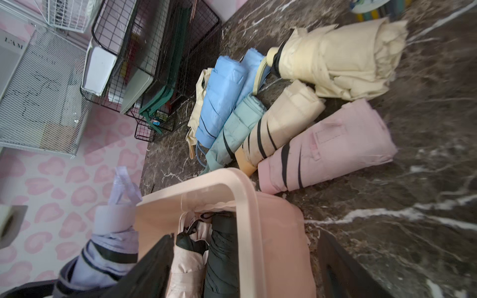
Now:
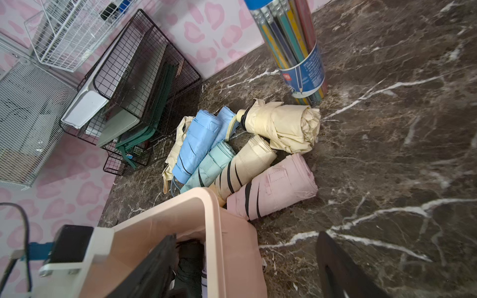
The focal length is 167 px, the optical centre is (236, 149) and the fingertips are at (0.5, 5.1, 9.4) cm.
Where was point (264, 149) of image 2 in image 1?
[308, 98]
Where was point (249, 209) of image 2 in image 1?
[287, 178]
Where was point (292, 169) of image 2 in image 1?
[354, 123]
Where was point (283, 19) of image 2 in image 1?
out of view
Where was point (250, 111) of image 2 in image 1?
[287, 46]
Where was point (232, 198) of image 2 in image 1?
[264, 164]
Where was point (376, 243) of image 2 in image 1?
out of view
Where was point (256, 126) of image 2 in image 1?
[295, 67]
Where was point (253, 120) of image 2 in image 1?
[290, 58]
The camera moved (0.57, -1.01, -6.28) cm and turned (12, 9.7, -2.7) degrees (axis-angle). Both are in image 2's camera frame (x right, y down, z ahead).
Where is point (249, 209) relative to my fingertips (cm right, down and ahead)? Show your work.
Match in image 1: (287, 178)
Lens distortion: small
With the camera's turn undone = (287, 178) rotated by (-12, -9.7, 2.7) degrees = (257, 216)
Shift in x = 257 - 249 = 8 px, too small to triangulate
Depth by eye ≈ 27.0 cm
Right of the camera ≈ 2.1 cm
Down from the camera ≈ 9.0 cm
Offset = (right, down, depth) - fingertips = (2.1, 9.0, 27.0) - (0.5, 5.1, 9.4) = (1.6, 3.9, 17.6) cm
Between the fingers? no
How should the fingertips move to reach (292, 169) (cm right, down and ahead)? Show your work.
Match in image 1: (354, 123)
Lens distortion: small
With the camera's turn undone = (354, 123) rotated by (-12, -9.7, 2.7) degrees = (315, 163)
Shift in x = 315 - 292 = 23 px
Pixels from centre = 315 - 236 = 79 px
Depth = (focal length × move right - pixels from centre × move ahead) / shift = (167 × 0.57 - 79 × (-6.28)) / 23 = (95.19 - (-496.12)) / 23 = 591.31 / 23 = 25.7 cm
Right of the camera ≈ 8.5 cm
Down from the camera ≈ 2.9 cm
Offset = (right, down, depth) - fingertips = (8.5, 2.9, 25.7) - (0.5, 5.1, 9.4) = (8.0, -2.2, 16.3) cm
Between the fingers? no
